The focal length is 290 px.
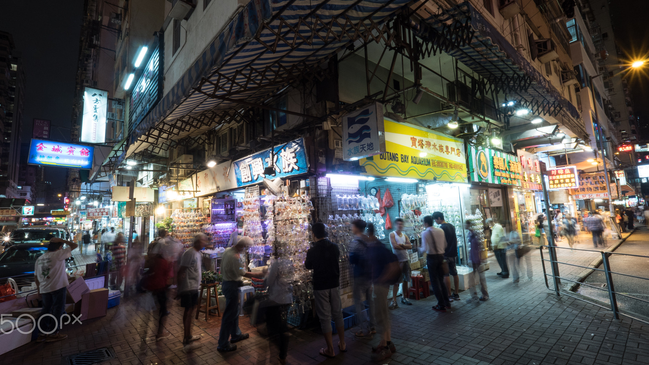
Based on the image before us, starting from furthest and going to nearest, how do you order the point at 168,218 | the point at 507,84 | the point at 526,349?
the point at 168,218, the point at 507,84, the point at 526,349

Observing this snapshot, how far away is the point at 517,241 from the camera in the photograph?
8.73 meters

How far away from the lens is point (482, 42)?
6663mm

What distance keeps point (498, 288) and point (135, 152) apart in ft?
44.3

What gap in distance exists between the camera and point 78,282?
7104 millimetres

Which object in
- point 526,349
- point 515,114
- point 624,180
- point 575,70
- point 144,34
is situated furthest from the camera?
point 624,180

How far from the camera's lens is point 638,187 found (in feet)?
223

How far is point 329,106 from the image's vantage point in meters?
7.42

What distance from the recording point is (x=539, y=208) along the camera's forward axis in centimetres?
1953

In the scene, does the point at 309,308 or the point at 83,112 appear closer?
the point at 309,308

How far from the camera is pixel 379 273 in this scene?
4785 millimetres

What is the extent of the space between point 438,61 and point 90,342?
11.9m

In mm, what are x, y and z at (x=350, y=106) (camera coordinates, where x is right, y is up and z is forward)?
(568, 1684, 6466)

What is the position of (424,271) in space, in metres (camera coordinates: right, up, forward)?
(2.72, -2.42, 7.97)

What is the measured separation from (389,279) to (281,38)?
4.09 metres

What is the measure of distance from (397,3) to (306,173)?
3908 mm

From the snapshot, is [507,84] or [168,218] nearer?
[507,84]

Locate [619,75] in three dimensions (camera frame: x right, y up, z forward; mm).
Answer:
(52181, 18917, 51856)

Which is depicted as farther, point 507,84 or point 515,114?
point 515,114

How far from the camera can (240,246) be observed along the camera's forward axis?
5.30 meters

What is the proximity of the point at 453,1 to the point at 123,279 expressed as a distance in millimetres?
14581

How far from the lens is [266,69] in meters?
5.78

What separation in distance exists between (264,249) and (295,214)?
7.10 ft
